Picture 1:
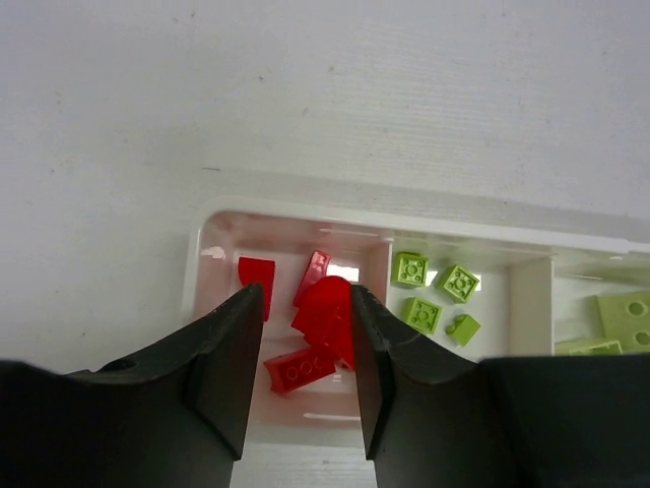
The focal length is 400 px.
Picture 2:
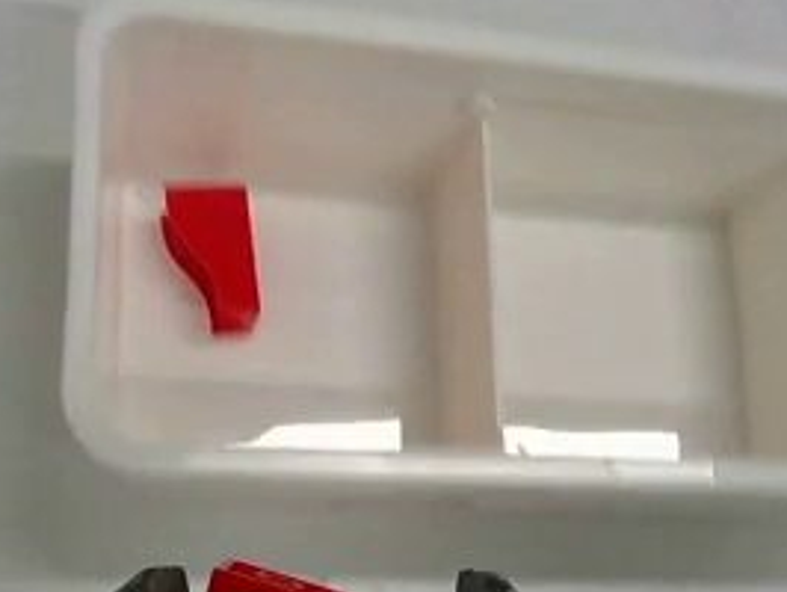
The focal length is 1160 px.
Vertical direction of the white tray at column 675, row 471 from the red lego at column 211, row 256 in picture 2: down
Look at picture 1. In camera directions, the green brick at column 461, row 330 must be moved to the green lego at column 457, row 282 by 0.2 cm left, 2.7 cm up and 0.1 cm forward.
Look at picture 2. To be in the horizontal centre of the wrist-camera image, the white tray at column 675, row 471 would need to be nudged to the left.
